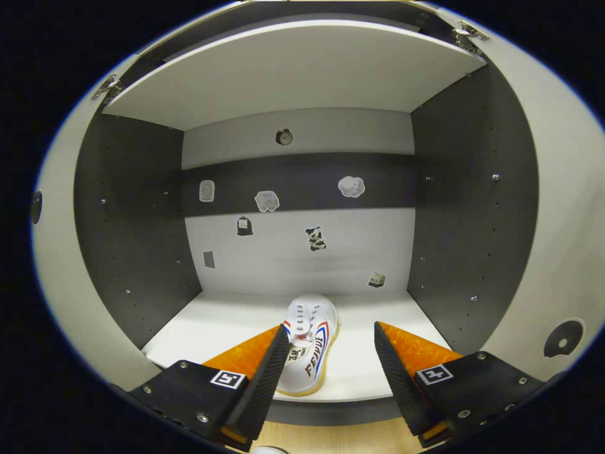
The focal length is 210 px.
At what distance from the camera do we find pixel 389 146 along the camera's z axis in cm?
22.4

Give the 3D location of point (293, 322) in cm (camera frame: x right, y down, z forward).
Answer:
(-1.2, 11.4, 19.0)

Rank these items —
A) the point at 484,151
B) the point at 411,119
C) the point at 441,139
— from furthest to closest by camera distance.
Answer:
the point at 411,119, the point at 441,139, the point at 484,151

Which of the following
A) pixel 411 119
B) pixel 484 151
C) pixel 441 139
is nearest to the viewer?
pixel 484 151

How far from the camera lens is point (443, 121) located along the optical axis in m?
0.14

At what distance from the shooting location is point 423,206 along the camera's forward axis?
0.699 ft

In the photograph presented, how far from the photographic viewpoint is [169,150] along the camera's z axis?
24.1cm

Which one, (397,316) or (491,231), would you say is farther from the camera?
(397,316)

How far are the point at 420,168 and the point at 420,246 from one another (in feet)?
0.38

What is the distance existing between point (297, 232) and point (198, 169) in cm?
19.1

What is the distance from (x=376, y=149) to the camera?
0.749 feet

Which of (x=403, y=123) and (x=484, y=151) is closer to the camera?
(x=484, y=151)

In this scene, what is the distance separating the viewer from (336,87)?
17.1cm

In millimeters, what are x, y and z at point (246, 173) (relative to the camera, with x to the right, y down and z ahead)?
(-79, -84, 262)

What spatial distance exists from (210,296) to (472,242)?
37.9cm

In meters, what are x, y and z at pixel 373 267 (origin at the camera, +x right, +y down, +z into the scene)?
(0.099, 0.065, 0.264)

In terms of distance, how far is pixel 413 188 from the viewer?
0.23 m

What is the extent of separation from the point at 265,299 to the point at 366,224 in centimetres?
20.1

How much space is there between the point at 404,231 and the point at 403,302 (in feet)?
0.38

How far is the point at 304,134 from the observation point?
23.9 centimetres

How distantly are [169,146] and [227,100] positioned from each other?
5.09 inches

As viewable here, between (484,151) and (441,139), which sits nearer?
(484,151)

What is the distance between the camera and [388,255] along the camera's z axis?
25.6 centimetres
